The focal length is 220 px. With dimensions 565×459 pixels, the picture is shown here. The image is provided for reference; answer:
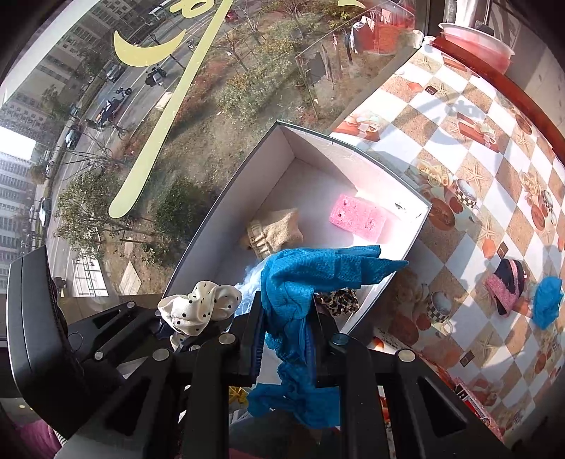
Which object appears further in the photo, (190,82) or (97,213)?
(97,213)

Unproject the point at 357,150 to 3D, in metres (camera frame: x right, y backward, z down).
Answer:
(0.076, -0.206, -0.095)

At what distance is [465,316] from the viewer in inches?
8.74

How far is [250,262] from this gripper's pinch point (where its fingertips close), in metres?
0.203

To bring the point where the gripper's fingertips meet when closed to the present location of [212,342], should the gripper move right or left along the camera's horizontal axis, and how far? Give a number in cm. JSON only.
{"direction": "left", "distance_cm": 2.9}

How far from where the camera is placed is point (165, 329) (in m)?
0.135

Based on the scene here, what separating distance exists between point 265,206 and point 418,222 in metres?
0.218

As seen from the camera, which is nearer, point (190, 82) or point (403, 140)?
point (190, 82)

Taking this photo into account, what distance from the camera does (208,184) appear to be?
1.158 meters

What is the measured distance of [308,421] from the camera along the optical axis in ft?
0.340

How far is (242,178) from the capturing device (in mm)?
251

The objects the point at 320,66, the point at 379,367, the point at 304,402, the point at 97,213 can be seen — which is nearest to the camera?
the point at 379,367

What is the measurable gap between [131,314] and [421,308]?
331 millimetres

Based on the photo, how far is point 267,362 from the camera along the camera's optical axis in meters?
0.279

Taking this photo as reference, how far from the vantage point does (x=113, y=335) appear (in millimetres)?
115

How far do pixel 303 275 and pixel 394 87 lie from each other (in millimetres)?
406

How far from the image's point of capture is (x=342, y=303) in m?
0.230

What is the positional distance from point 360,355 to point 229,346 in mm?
49

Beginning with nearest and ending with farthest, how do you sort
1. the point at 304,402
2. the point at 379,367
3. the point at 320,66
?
the point at 379,367 → the point at 304,402 → the point at 320,66

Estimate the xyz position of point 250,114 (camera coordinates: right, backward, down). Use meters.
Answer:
(-0.210, -1.157, -0.772)

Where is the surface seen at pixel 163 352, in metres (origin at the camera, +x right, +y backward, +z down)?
(-0.046, -0.065, 0.042)

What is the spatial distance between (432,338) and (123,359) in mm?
353

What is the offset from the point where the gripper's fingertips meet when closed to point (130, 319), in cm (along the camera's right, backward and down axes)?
(-12.4, -0.3, 2.5)

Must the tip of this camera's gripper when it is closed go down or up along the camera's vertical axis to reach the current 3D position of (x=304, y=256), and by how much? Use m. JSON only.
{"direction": "up", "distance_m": 0.030}

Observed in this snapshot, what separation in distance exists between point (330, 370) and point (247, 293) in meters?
0.206

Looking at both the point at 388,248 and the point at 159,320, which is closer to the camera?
the point at 159,320

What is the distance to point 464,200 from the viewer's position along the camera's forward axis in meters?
0.241
